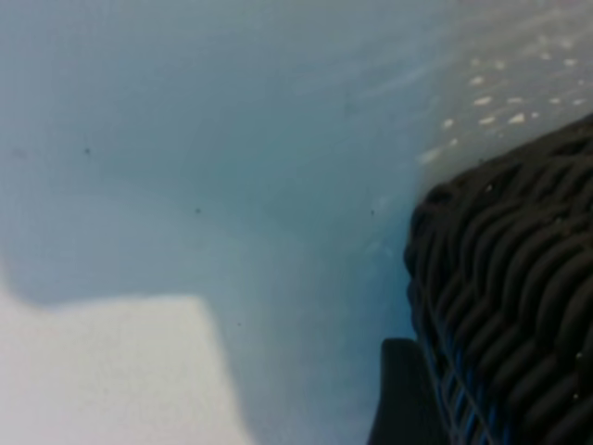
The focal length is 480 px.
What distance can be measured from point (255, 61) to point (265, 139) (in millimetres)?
17

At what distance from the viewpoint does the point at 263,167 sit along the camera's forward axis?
4.50 inches

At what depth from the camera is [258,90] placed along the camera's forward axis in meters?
0.106

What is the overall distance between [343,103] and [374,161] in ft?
0.058

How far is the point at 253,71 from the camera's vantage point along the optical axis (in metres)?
0.104

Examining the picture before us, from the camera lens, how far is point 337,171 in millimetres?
119

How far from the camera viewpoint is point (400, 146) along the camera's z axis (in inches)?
4.75

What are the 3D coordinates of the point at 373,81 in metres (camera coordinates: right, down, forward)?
(0.016, -0.030, 0.111)

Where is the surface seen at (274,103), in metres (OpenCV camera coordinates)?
(-0.006, -0.024, 0.108)

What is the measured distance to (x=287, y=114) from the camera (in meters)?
0.110

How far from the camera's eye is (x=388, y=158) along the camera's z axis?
12.1cm

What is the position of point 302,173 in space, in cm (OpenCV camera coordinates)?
(0.0, -0.9, 11.7)

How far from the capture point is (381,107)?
0.377ft

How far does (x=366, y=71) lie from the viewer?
0.361ft

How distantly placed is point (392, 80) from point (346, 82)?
0.011 metres
